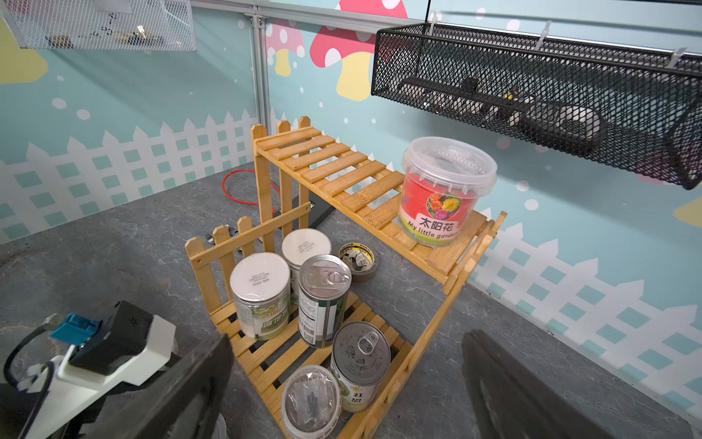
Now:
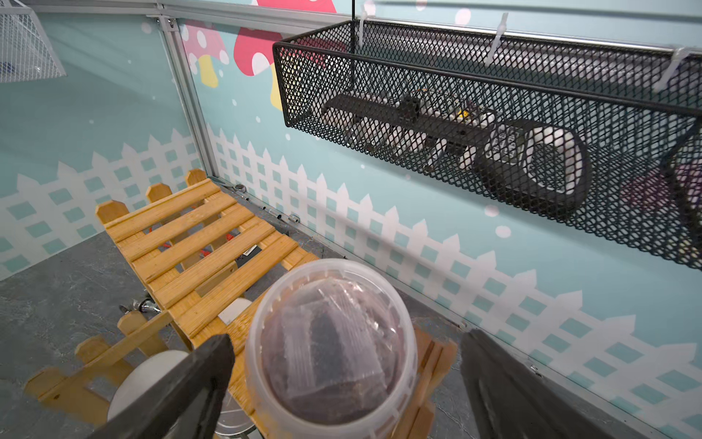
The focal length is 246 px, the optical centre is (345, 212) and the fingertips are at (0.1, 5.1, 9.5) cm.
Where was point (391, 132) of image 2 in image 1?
[455, 101]
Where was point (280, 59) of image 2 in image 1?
[379, 42]
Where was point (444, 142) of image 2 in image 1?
[496, 109]
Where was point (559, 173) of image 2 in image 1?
[582, 130]
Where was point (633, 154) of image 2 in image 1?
[642, 130]
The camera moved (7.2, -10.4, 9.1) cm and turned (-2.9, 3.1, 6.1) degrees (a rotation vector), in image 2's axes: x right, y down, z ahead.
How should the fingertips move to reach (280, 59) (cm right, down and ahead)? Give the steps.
Same point in image 1: (379, 42)
Lens distortion: small
With the camera's turn undone = (379, 42) rotated by (2.9, -3.1, -6.1) degrees = (347, 22)
Parallax in x = 347 − 280 = 67 px
Pixels from centre = 347 − 345 = 2 px
Depth = (focal length × move right − pixels from centre × move ahead) ÷ parallax = (246 × 7.2 − 2 × 9.1) ÷ 67 = (1771.2 − 18.2) ÷ 67 = 1753 ÷ 67 = 26.2 cm
Right of the camera ≈ -6.9 cm
Down from the camera ≈ -15.3 cm
Offset = (right, down, depth) − fingertips = (-6.9, -15.3, 26.2) − (0.1, 5.1, 9.5) = (-7.0, -20.4, 16.7) cm
Between the fingers? no
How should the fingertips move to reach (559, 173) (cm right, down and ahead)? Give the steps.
Same point in image 1: (582, 130)
Lens distortion: small
With the camera's turn undone = (582, 130) rotated by (2.9, -3.1, -6.1) degrees = (552, 97)
Parallax in y = 97 − 173 = -76 px
Pixels from centre = 97 − 212 = -115 px
Depth = (focal length × move down − pixels from centre × move ahead) ÷ parallax = (246 × (-10.4) − (-115) × 9.1) ÷ (-76) = (-2558.4 − (-1046.5)) ÷ (-76) = -1511.9 ÷ (-76) = 19.9 cm
Right of the camera ≈ 17.4 cm
Down from the camera ≈ -2.9 cm
Offset = (right, down, depth) − fingertips = (17.4, -2.9, 19.9) − (0.1, 5.1, 9.5) = (17.3, -8.0, 10.4) cm
Between the fingers? no
